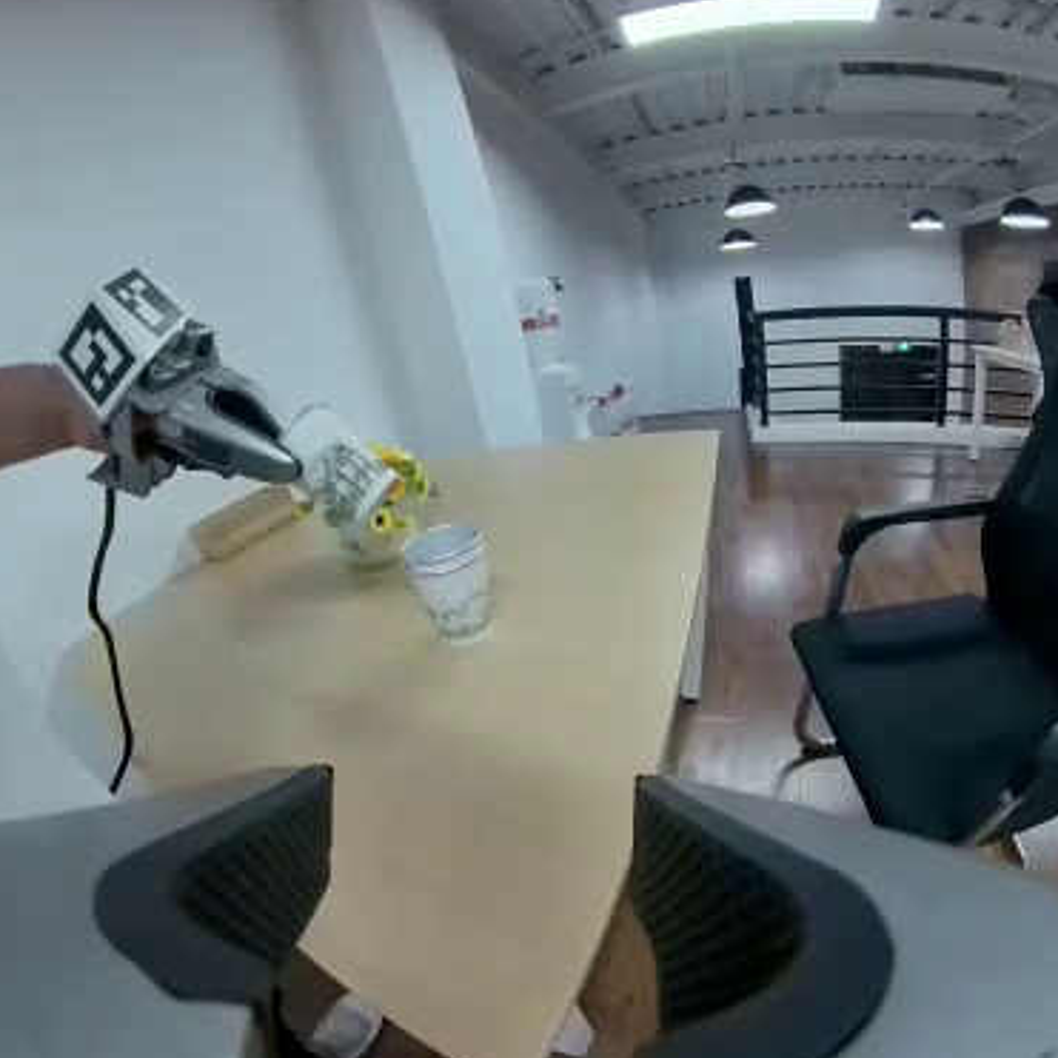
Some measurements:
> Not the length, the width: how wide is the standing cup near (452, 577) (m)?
0.066 metres
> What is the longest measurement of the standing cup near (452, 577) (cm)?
10.9 centimetres
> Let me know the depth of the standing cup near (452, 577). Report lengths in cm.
37.0 centimetres
